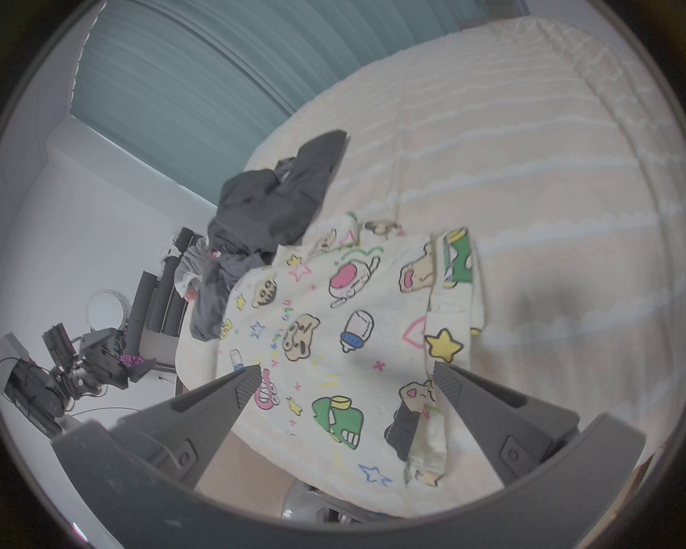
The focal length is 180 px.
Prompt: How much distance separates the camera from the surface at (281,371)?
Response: 6.7 inches

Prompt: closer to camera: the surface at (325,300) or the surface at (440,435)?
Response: the surface at (440,435)

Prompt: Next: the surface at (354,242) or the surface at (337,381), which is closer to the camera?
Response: the surface at (337,381)

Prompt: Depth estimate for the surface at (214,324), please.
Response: 11.1 inches

